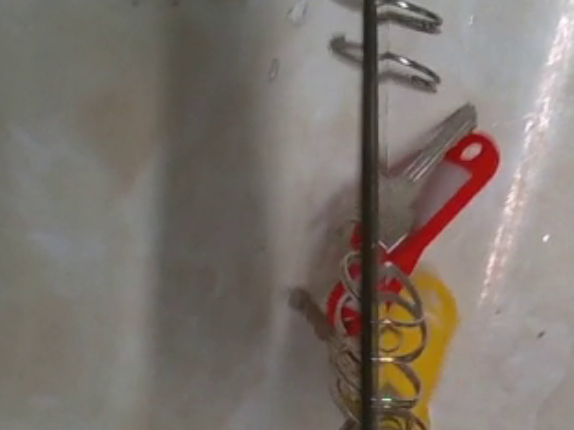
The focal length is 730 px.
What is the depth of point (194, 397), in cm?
23.6
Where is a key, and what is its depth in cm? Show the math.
Pixel: (403, 183)
Edges: (380, 227), (452, 113)
Size in the image = √((452 − 380)² + (227 − 113)²) = 135 px
Real size ≈ 3.8 cm
Depth = focal length × real size ÷ size in the image = 730 × 3.8 ÷ 135 = 20.5 cm
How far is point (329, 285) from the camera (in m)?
0.22
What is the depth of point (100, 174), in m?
0.20
